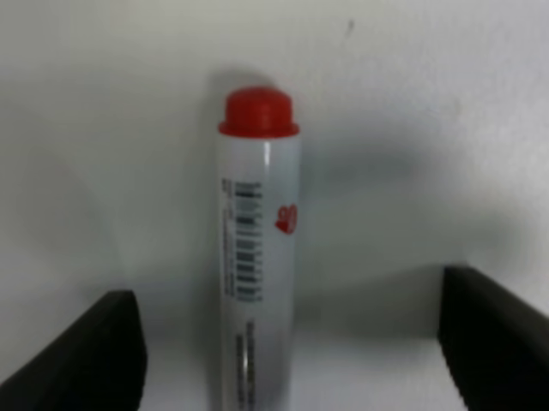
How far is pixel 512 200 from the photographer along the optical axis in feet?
0.36

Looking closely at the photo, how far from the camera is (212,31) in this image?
0.10 m

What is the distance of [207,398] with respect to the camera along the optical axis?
128mm

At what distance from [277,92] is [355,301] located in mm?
53

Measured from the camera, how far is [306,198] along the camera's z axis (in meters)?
0.11

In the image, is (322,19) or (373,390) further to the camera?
(373,390)

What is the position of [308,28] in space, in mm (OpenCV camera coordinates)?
(6, -35, 102)

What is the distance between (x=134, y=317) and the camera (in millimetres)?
112

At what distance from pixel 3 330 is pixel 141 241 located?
0.134 feet

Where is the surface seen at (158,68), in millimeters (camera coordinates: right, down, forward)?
(-24, -28, 105)

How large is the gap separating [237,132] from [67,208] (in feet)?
0.15

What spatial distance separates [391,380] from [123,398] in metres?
0.06

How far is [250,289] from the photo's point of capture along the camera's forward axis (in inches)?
3.96

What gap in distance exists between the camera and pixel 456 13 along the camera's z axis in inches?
3.96

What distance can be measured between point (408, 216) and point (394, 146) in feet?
0.05

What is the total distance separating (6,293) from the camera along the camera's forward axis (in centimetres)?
12.1

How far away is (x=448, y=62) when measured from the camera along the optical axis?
10.3 cm

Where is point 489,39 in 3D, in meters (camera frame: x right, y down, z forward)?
(0.041, -0.032, 0.102)

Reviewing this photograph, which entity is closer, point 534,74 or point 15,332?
point 534,74

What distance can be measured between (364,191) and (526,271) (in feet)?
0.13
